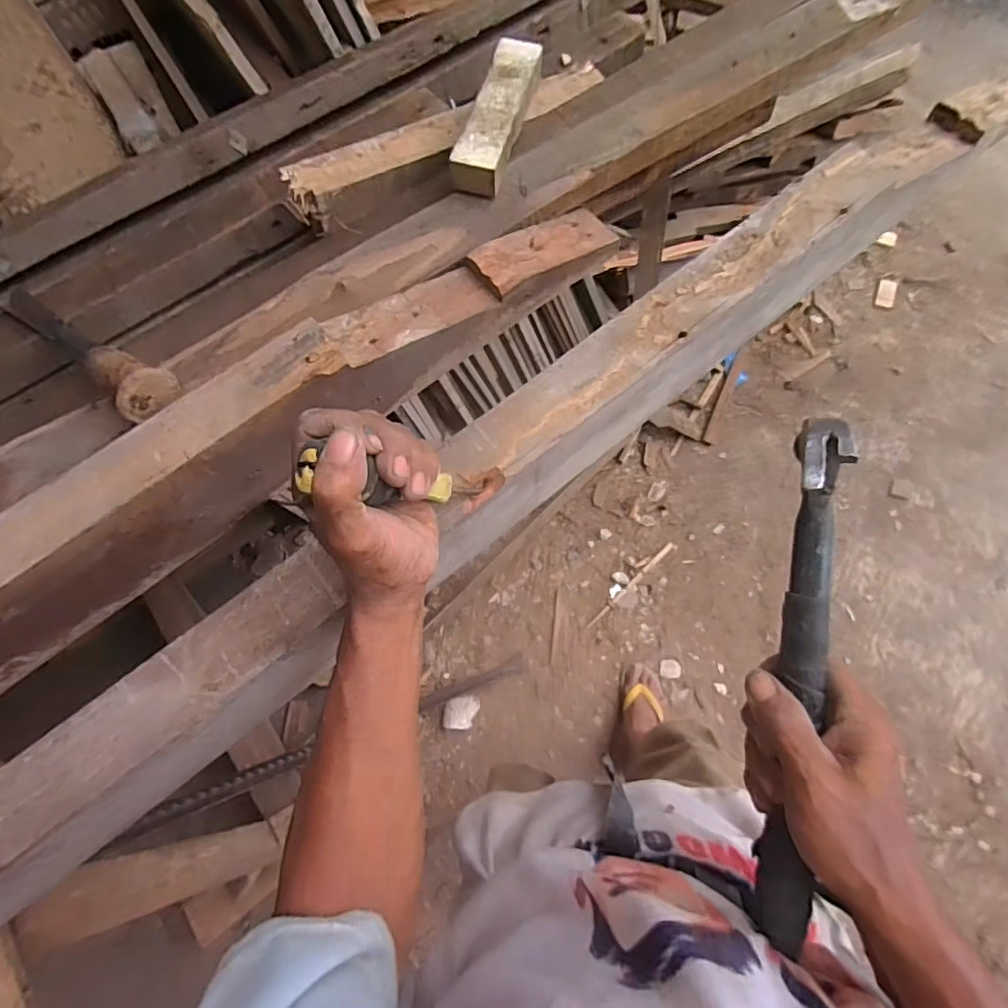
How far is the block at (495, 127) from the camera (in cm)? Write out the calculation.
Edge pixels: (525, 41), (465, 193)
Physical size ≈ 16.8 cm
Size in pixels = √((525 − 465)² + (193 − 41)²) = 163 px
Focal length ≈ 550 px
Depth = focal length × physical size ÷ size in pixels = 550 × 16.8 ÷ 163 = 56.7 cm
